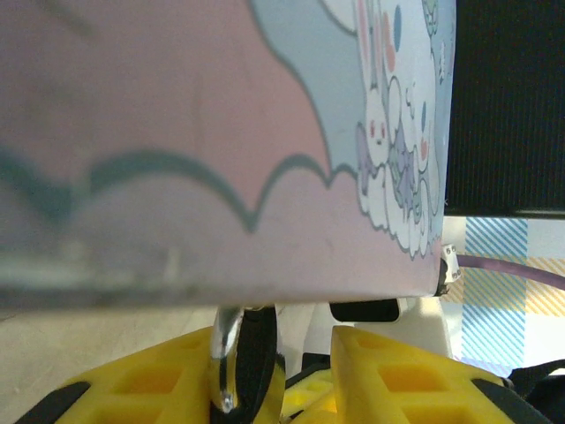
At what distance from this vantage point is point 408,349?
0.244 feet

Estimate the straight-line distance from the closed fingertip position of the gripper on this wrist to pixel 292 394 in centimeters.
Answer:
6.9

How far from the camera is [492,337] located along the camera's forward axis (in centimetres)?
55.9

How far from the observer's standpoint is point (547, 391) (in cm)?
18.7

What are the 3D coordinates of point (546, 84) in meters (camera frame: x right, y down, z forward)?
(0.277, -0.132, 0.353)

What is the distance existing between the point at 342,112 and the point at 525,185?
39.1 centimetres

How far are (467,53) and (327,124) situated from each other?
16.36 inches

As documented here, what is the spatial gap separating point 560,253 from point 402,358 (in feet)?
2.005

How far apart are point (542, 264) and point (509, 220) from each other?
8.1 centimetres

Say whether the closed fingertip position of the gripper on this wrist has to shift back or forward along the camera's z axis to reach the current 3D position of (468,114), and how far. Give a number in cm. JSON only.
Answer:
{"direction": "forward", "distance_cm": 29.8}

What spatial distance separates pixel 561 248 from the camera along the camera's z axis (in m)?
0.525

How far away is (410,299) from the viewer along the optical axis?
174mm

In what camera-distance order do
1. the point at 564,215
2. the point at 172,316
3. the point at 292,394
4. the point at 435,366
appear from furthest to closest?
the point at 564,215 > the point at 292,394 > the point at 172,316 > the point at 435,366

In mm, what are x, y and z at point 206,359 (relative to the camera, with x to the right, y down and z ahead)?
(-15, 30, 71)

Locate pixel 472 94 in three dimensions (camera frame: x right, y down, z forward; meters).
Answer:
(0.220, -0.134, 0.387)

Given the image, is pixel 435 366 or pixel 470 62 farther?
pixel 470 62

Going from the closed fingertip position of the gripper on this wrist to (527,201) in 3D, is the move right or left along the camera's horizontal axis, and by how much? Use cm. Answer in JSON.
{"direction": "right", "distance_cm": 26.8}

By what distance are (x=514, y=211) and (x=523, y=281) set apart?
0.782 ft

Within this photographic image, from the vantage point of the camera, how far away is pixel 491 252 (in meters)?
0.569

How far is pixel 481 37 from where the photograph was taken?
1.243 feet

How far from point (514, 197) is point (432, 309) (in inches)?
10.89

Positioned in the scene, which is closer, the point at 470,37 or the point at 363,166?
the point at 363,166

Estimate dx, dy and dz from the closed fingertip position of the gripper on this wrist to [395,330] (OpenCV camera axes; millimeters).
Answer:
(60, 26, 85)

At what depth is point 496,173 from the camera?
38.0cm

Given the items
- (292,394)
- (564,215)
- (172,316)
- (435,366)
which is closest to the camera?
(435,366)

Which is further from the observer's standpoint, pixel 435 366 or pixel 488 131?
pixel 488 131

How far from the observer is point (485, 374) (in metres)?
0.066
